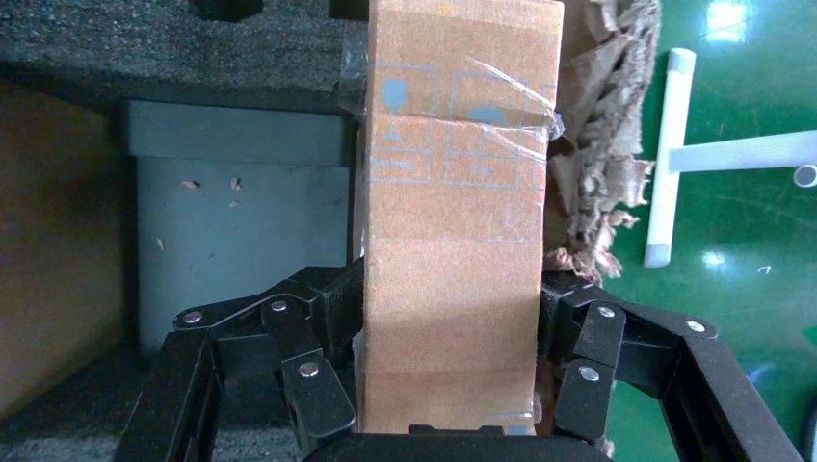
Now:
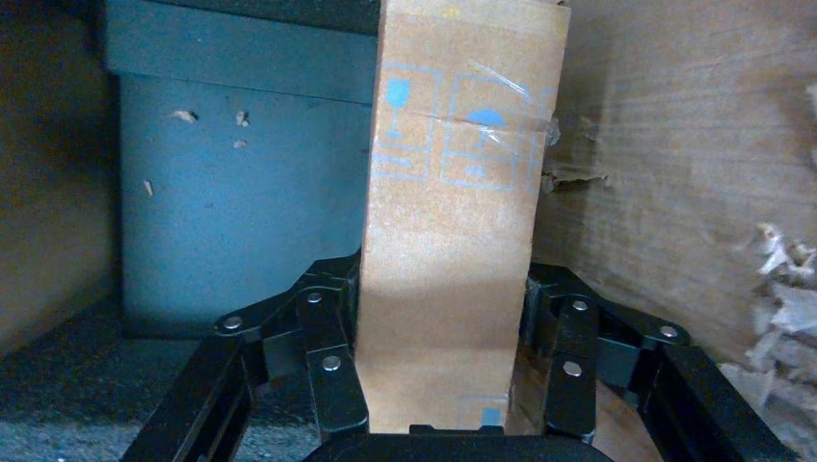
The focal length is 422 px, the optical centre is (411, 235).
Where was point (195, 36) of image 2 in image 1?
[197, 124]
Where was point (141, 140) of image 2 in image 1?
[154, 206]
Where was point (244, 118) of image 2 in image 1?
[237, 184]
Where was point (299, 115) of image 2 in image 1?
[281, 179]
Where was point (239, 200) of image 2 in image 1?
[235, 250]
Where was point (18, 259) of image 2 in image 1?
[55, 310]
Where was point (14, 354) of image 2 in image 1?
[51, 390]
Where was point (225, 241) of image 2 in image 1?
[225, 284]
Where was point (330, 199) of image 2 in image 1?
[311, 244]
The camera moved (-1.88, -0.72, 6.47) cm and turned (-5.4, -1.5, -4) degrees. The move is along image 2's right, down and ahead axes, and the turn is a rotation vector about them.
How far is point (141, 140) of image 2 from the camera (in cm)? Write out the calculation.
In image 1: (154, 206)
Lens distortion: small
Corrected for the turn = (154, 206) rotated by (5.4, 1.5, 4) degrees = (170, 149)
Disparity in x = 170 - 141 = 29 px
Pixels from centre = 170 - 411 = -241 px
Depth = (focal length · move right - pixels from centre · move ahead) / disparity = (422 · (-1.88) - (-241) · 6.47) / 29 = (-793.36 - (-1559.27)) / 29 = 765.91 / 29 = 26.4 cm
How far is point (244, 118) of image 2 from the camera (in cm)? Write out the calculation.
In image 1: (237, 184)
Lens distortion: small
Corrected for the turn = (237, 184) rotated by (5.4, 1.5, 4) degrees = (252, 132)
Disparity in y = 132 - 118 = 14 px
Pixels from centre = 132 - 235 = -103 px
Depth = (focal length · move down - pixels from centre · move ahead) / disparity = (422 · (-0.72) - (-103) · 6.47) / 14 = (-303.84 - (-666.41)) / 14 = 362.57 / 14 = 25.9 cm
